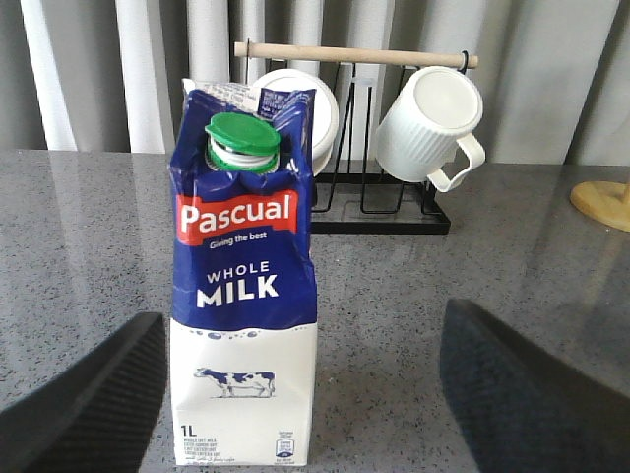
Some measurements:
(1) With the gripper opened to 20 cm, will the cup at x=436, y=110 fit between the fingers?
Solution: yep
